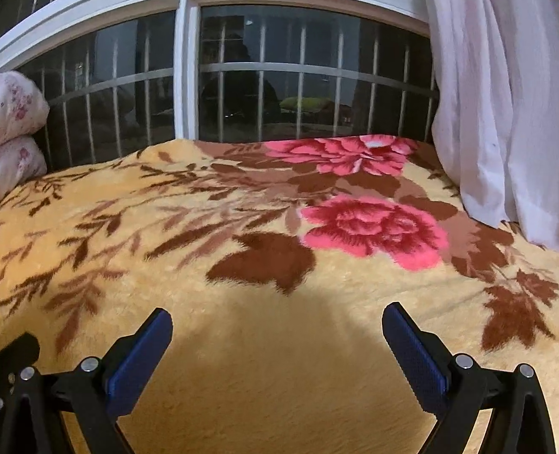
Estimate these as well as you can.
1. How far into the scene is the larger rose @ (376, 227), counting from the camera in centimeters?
That's 30.4 cm.
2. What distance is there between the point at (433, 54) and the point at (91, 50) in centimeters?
91.2 cm
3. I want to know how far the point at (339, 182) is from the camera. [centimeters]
It's 43.2 cm away.
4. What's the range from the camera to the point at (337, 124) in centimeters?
70.2 cm, roughly.
